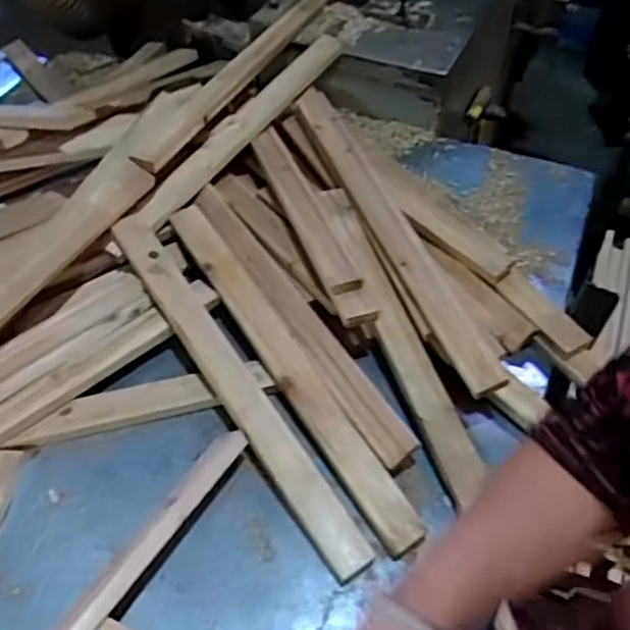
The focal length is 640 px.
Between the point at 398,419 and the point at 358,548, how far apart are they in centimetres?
13.7

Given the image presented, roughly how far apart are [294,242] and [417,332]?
20.4 centimetres

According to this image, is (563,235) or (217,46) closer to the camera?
(563,235)

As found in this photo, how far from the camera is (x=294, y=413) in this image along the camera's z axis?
693mm

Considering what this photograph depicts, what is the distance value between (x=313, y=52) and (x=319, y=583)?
2.576ft

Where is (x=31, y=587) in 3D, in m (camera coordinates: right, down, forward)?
(-0.264, 0.254, 0.593)

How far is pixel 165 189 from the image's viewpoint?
0.872m

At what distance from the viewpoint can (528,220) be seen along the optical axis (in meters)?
0.954

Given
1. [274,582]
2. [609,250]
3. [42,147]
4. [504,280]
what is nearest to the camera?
[274,582]

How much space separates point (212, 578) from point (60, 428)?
0.233 m

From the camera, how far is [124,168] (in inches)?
31.72

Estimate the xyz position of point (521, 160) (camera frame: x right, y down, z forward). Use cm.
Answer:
(34.2, -25.6, 105.6)

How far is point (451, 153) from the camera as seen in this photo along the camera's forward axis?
108.9 cm

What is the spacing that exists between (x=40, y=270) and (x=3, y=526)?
0.334 meters

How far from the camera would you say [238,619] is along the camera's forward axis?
577 millimetres

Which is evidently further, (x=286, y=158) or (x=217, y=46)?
(x=217, y=46)

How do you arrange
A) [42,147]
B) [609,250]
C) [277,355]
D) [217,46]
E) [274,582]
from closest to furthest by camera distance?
[274,582], [277,355], [42,147], [609,250], [217,46]

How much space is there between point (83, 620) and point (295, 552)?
0.639 ft

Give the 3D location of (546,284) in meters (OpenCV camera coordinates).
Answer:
(0.310, -0.040, 0.852)

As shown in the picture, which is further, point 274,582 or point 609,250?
point 609,250

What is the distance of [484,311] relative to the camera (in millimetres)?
777

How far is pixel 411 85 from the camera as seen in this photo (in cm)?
109.4

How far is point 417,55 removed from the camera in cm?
107.8
